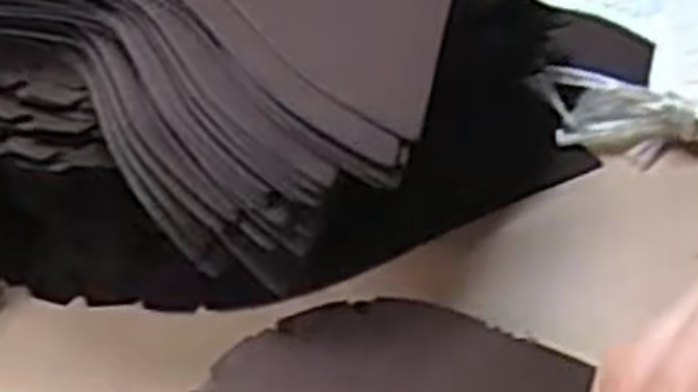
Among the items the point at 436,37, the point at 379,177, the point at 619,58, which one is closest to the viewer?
the point at 379,177

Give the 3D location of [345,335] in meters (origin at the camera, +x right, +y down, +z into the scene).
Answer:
(-0.002, 0.053, 0.448)

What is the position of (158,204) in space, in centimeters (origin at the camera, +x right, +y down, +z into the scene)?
(-7.3, 0.3, 44.4)

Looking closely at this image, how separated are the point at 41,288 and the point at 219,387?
0.491ft

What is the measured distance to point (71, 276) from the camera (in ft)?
1.760

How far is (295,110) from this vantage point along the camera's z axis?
0.416m

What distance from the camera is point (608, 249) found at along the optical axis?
563 mm

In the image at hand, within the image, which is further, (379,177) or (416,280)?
(416,280)

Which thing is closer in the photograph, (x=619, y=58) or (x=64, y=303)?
(x=64, y=303)

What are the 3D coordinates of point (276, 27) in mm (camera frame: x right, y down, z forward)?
(-27, -63, 435)

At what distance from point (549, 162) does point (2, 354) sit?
28.1 cm

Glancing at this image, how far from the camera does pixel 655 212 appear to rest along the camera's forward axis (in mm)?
574

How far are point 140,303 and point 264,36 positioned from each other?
171mm

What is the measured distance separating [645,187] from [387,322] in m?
0.195

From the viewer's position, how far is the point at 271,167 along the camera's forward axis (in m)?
0.419

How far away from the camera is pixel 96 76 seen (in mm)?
471

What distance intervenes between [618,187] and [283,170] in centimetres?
22.9

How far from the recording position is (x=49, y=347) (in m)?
0.540

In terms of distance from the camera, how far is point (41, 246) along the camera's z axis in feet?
1.731

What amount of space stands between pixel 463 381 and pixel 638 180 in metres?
0.205

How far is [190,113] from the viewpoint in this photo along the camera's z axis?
17.05 inches

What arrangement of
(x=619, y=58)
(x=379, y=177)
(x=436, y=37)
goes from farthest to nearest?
(x=619, y=58) > (x=436, y=37) > (x=379, y=177)

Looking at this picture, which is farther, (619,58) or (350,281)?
(619,58)
